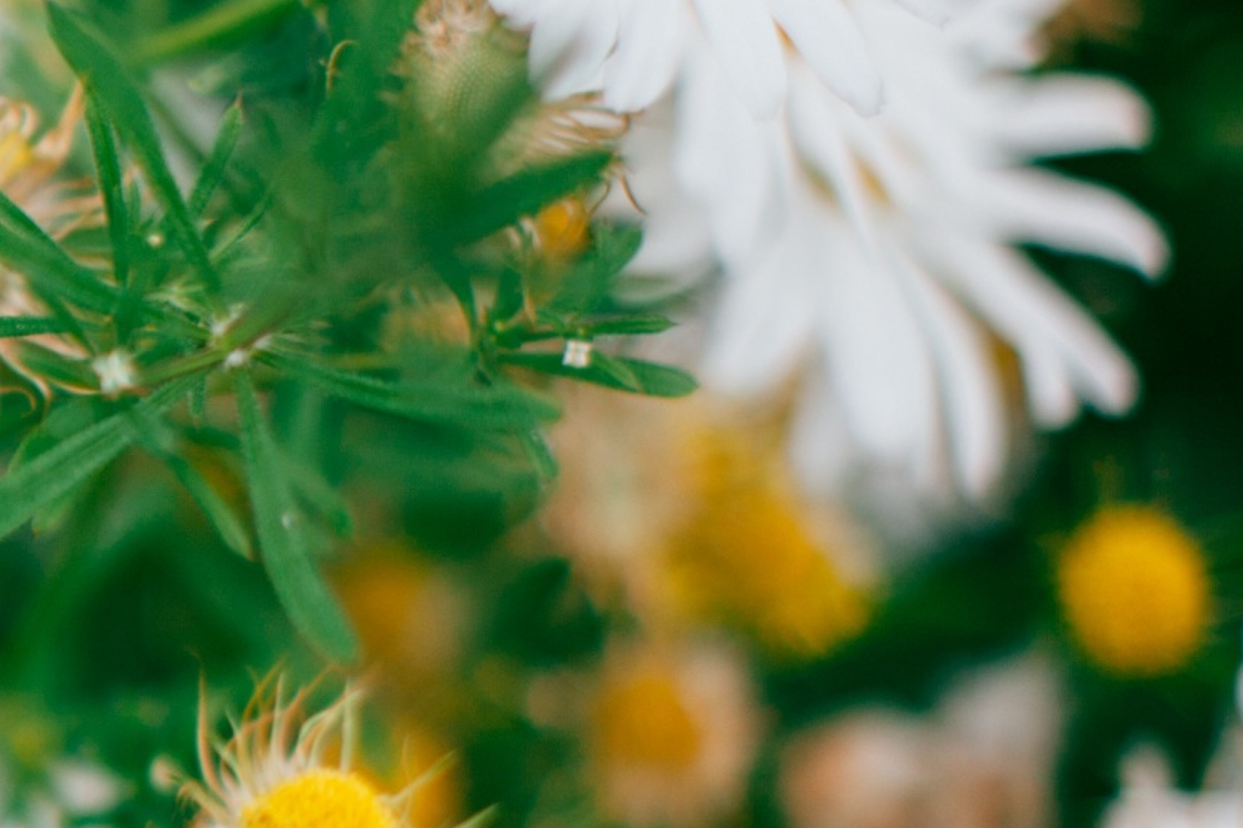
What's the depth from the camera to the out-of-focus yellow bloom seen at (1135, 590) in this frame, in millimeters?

Depth: 281 millimeters.

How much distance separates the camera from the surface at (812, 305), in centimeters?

I'd say 26.5 centimeters.

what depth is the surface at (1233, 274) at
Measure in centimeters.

Somewhere near 34.5 centimeters.

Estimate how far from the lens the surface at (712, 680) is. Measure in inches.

Depth: 11.7 inches.

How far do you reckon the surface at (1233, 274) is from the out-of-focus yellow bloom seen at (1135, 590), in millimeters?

I get 77 millimeters.

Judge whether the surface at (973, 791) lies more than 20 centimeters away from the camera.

Yes

